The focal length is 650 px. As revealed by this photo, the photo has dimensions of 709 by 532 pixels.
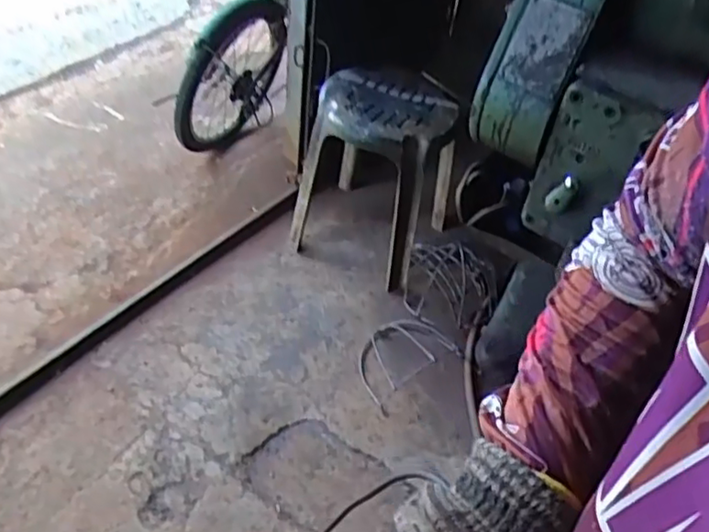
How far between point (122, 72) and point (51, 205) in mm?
909

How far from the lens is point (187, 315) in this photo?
153.9cm

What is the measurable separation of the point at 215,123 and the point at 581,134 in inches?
49.85

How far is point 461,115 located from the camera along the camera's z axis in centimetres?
144.5

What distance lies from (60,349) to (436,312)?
2.813 ft

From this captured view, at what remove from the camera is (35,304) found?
1.596 m

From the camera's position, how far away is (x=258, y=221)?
1735 millimetres

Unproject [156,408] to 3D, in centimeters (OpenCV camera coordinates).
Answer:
(-41.1, 29.7, 138.0)

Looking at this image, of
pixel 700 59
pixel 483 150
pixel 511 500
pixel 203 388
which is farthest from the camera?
pixel 483 150

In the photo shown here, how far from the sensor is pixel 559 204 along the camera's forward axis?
3.496 ft

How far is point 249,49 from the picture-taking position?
2160 millimetres

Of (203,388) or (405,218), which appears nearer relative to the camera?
(203,388)

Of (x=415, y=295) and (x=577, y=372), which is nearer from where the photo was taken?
(x=577, y=372)

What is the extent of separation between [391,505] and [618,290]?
1.022 metres

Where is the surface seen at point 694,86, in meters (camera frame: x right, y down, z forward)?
(0.533, -0.281, 0.977)

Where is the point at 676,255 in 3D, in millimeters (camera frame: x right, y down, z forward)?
(170, -6, 330)

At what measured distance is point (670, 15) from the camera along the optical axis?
0.970 meters

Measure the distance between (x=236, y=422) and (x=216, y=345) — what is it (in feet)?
0.688

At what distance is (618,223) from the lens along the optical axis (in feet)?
1.229

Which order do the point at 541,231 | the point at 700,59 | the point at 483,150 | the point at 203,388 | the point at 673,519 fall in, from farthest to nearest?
the point at 483,150 → the point at 203,388 → the point at 541,231 → the point at 700,59 → the point at 673,519

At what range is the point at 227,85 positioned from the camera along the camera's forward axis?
72.12 inches

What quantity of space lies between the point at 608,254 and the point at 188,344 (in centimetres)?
124.8
